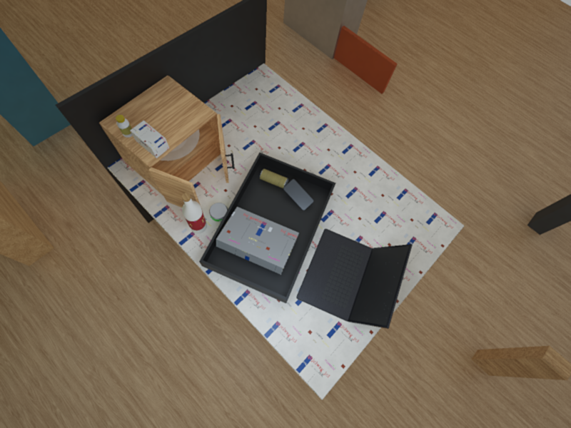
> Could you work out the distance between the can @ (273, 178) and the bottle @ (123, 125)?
around 0.67 m
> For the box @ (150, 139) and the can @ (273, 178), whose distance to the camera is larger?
the can
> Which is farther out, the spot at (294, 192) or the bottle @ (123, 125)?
the spot at (294, 192)
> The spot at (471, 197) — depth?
around 2.54 m
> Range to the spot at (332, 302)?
around 1.44 m
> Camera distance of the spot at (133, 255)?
around 2.17 m
